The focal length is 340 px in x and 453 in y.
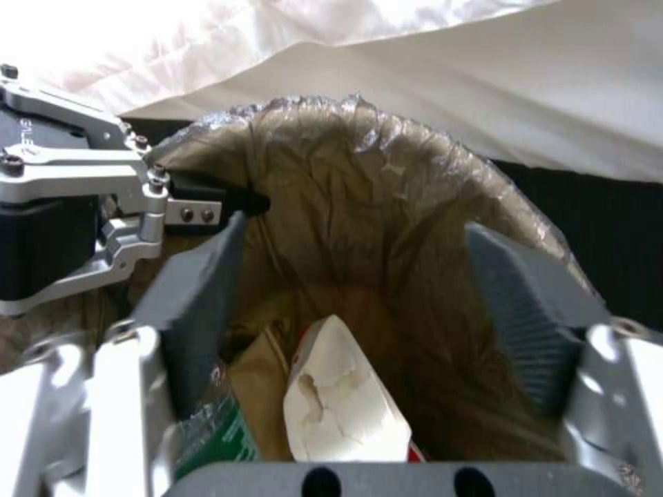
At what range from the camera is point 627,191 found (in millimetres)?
303

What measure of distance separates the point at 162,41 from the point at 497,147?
1.185 feet

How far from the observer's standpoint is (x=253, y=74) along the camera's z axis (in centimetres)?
36.9

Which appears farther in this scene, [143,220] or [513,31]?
[513,31]

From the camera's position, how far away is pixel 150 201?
0.469ft

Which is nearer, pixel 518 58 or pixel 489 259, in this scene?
pixel 489 259

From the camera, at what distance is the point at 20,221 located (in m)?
0.111

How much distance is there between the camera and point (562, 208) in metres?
0.333

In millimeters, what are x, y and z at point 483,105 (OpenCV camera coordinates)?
(136, -96, 303)

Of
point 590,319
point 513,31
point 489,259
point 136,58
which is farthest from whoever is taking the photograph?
point 136,58

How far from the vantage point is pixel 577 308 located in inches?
3.54

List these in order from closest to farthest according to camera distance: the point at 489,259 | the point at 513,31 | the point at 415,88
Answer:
the point at 489,259, the point at 513,31, the point at 415,88

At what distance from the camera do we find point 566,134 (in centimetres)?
28.7

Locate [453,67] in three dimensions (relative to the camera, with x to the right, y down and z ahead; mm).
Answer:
(107, -119, 296)

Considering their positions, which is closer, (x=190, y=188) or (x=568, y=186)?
(x=190, y=188)

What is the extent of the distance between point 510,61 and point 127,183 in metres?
0.284

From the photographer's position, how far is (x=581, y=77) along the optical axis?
260mm

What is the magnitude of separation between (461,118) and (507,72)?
4.9 cm

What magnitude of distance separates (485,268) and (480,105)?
0.221m

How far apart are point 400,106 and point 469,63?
0.070m

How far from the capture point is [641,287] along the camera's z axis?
33.6 centimetres

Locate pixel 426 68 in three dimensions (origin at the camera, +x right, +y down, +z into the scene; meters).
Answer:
(0.085, -0.122, 0.305)

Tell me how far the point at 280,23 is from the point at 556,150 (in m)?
0.266
